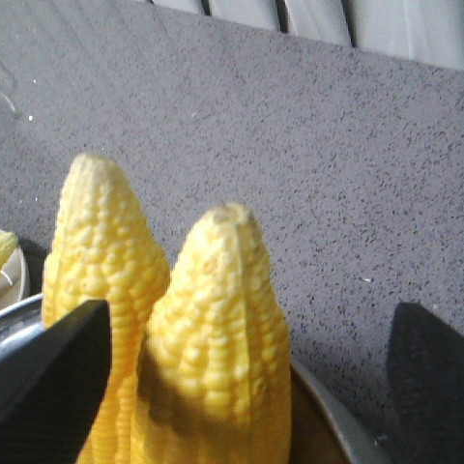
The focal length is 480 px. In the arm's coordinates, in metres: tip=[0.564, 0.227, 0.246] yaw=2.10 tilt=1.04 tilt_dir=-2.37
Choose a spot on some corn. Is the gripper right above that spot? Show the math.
Corn: pixel (214, 395)
Going straight down, the gripper lands at: (255, 335)
Offset right in the picture ≈ -0.009 m
Offset up in the picture ≈ -0.015 m
Picture right, in the arm's axes = (cos(yaw), sin(yaw)) = (cos(2.10), sin(2.10)) = (-0.505, 0.863)
Picture up, in the arm's axes = (-sin(yaw), cos(yaw)) = (-0.863, -0.505)
Move = offset right × picture right + offset up × picture up = -0.009 × (-0.505, 0.863) + (-0.015) × (-0.863, -0.505) = (0.017, 0.000) m
Target = tip + move = (0.564, 0.227) + (0.017, 0.000) = (0.581, 0.227) m
Length of the move = √(0.017² + 0.000²) = 0.017 m
Lined up (within 0.02 m)? 0.017 < 0.02, so yes
